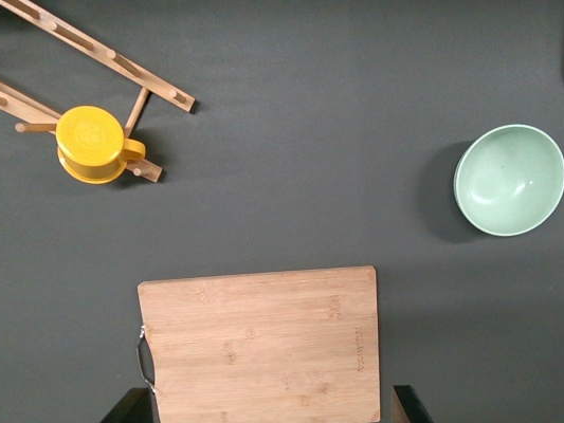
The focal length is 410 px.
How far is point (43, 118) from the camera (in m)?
0.488
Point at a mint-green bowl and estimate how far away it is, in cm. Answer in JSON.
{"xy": [510, 180], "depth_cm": 54.1}
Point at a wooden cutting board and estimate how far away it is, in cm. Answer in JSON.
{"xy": [258, 349], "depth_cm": 58.8}
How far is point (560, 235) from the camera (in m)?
0.564
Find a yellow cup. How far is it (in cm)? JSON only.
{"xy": [91, 143], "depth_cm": 44.1}
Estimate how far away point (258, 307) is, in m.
0.574
